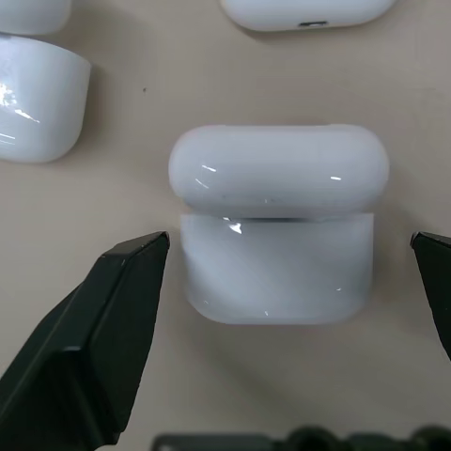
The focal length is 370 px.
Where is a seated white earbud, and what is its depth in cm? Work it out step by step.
Position in the image: (254, 14)
Endpoints: (228, 15), (381, 15)
Apparent span = 381 - 228 = 153 px
Actual span ≈ 3.9 cm
Distance = focal length · actual span / apparent span = 370 · 3.9 / 153 = 9.4 cm
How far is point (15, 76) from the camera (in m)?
0.088
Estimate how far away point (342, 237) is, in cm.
8.9
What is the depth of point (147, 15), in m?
0.104
